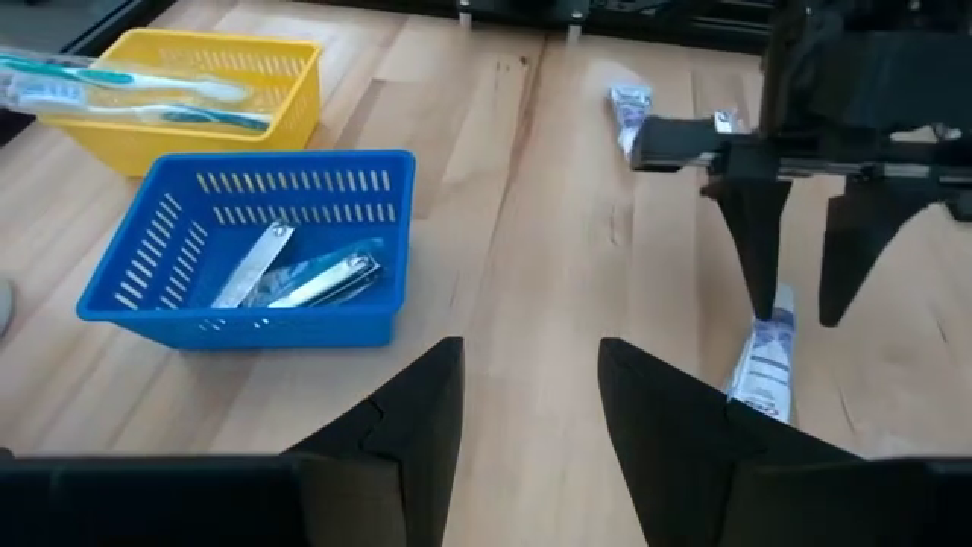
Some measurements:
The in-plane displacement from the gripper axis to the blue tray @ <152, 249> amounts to 7.8 inches to the left and 0.9 inches down.
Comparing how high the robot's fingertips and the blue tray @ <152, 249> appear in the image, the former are lower.
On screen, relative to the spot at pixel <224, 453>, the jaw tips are higher.
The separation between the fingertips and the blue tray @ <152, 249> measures 10.2 inches.
